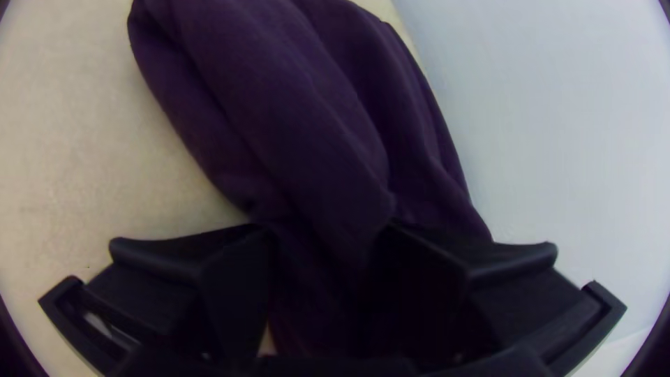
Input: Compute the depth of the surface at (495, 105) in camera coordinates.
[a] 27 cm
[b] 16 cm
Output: a
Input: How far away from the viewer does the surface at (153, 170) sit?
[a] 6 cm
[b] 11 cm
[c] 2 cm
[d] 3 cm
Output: a
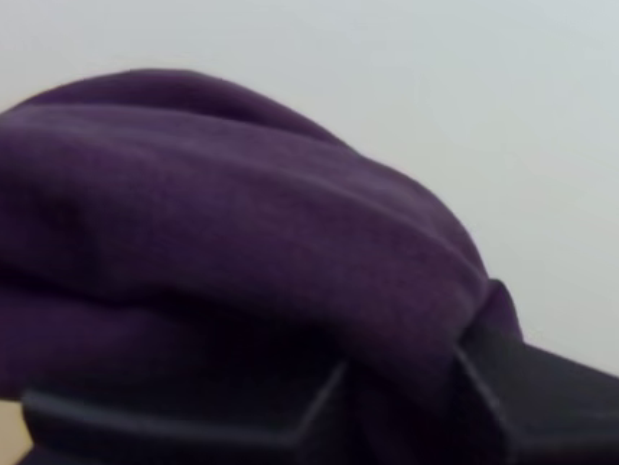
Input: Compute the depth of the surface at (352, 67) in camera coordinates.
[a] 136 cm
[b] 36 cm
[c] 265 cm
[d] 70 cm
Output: b
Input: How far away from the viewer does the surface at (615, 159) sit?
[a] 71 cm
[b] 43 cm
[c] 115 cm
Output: b
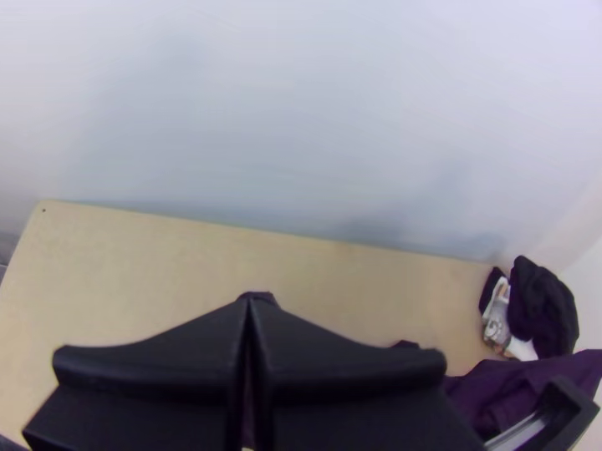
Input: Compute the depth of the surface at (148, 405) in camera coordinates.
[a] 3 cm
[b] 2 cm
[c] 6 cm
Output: a
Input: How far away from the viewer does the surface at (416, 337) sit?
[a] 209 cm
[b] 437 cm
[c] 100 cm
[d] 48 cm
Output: d
